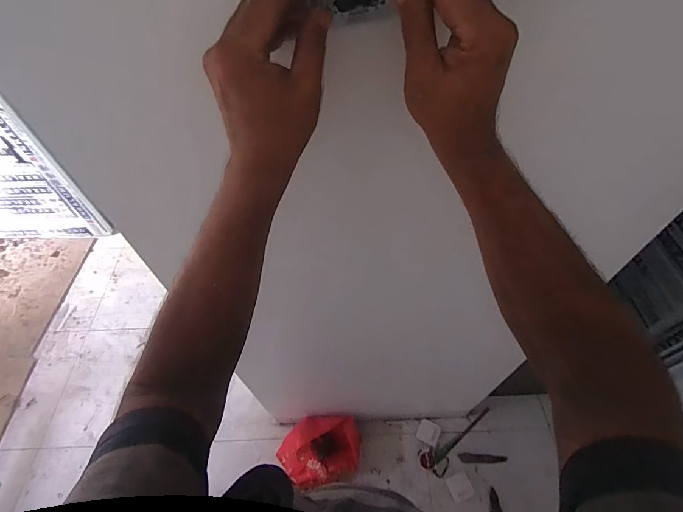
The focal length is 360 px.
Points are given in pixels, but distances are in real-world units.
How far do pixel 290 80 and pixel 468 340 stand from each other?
1.270m

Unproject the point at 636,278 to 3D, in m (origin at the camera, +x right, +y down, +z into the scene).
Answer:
(1.054, 0.079, 1.279)

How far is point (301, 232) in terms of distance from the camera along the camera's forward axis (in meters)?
1.205

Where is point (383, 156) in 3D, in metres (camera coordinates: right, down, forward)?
(0.136, -0.325, 1.169)

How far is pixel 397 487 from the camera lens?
1294mm

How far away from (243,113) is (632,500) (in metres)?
0.334

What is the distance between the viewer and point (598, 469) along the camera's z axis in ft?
0.721

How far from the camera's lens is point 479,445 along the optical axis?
1346 millimetres

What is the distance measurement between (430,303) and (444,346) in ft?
0.604

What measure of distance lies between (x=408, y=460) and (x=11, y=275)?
2.217 meters

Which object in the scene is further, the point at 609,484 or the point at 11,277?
the point at 11,277

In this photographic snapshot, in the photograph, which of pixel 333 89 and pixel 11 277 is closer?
pixel 333 89

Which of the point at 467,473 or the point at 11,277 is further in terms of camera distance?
the point at 11,277

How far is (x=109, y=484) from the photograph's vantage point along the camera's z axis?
234 mm

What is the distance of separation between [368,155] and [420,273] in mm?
444

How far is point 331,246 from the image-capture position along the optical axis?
1246mm

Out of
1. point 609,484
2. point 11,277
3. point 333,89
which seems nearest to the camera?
point 609,484

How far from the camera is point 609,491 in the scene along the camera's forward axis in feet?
0.694

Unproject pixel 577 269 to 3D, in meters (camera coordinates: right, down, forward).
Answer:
(0.184, 0.011, 0.279)

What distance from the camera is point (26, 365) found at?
1613mm

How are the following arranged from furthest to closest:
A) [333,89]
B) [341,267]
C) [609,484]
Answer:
[341,267] → [333,89] → [609,484]

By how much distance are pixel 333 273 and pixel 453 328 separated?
0.494 metres

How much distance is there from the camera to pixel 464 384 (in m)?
1.348
